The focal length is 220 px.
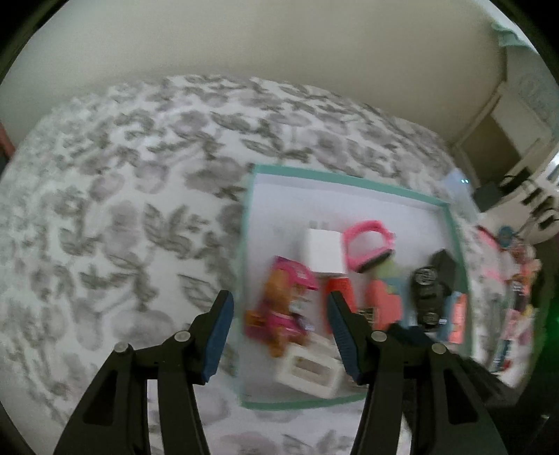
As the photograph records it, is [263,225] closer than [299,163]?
Yes

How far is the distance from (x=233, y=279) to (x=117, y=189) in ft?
0.655

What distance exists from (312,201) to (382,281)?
119 mm

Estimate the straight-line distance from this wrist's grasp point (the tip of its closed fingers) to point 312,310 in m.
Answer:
0.080

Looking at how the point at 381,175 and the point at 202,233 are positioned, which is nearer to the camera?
the point at 202,233

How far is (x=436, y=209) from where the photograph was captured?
0.267 metres

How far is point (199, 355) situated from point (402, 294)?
0.191 meters

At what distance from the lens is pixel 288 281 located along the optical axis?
0.158m

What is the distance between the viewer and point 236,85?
33.8 centimetres

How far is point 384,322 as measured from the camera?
17.8 centimetres

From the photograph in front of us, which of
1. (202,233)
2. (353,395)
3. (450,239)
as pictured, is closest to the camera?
(353,395)

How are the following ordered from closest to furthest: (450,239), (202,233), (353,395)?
(353,395) → (202,233) → (450,239)

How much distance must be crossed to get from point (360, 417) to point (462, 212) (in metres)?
0.386

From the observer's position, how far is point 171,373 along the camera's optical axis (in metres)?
0.053

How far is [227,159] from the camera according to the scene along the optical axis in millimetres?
256

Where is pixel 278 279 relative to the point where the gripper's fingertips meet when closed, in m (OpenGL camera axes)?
(0.000, 0.006, -0.027)

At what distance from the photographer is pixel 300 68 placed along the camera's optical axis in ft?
1.178

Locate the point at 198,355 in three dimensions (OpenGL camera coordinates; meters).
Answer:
(-0.029, -0.042, -0.067)

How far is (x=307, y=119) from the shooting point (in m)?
0.314

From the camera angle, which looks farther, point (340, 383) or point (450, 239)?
point (450, 239)

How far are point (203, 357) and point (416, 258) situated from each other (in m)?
0.269

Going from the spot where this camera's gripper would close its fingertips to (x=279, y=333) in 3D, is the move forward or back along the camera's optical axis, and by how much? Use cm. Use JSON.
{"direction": "forward", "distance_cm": 2.6}

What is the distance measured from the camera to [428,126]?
41.7cm

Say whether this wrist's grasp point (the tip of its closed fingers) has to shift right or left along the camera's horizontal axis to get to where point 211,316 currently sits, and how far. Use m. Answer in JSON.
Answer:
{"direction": "left", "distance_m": 0.029}

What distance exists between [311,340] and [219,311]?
9.9cm

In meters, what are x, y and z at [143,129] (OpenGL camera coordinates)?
(-0.222, 0.182, -0.266)

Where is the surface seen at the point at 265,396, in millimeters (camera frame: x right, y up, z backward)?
(-12, -142, -160)
